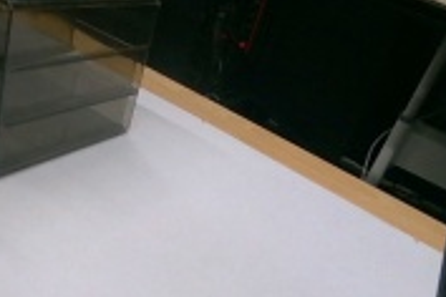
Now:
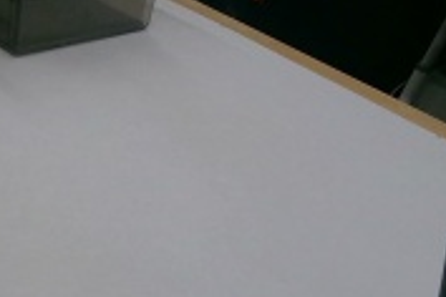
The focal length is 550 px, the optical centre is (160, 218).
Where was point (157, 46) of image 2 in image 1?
[136, 152]
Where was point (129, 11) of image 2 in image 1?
[110, 115]
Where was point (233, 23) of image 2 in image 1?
[214, 109]
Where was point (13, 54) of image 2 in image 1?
out of view
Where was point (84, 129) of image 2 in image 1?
[59, 267]
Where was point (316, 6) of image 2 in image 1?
[300, 55]
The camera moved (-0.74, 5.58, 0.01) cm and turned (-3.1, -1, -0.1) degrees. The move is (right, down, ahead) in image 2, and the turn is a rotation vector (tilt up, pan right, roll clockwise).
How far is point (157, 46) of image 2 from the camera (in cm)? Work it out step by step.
Same point in image 1: (136, 152)
Lens distortion: small
Corrected for the turn = (136, 152) rotated by (3.1, 1, 0.1) degrees = (146, 122)
Shift in y = 122 - 46 = 76 px
Pixels from centre = 122 - 218 = -96 px
Depth = (focal length * move down - pixels from centre * move ahead) / shift = (550 * 5.58 - (-96) * 0.01) / 76 = (3069 - (-0.96)) / 76 = 3069.96 / 76 = 40.4 cm
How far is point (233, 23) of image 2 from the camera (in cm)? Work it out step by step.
Same point in image 1: (214, 109)
Lens distortion: small
Corrected for the turn = (214, 109) rotated by (3.1, 1, 0.1) degrees = (225, 78)
Shift in y = 78 - 23 = 55 px
Pixels from centre = 78 - 218 = -140 px
Depth = (focal length * move down - pixels from centre * move ahead) / shift = (550 * 5.58 - (-140) * 0.01) / 55 = (3069 - (-1.4)) / 55 = 3070.4 / 55 = 55.8 cm
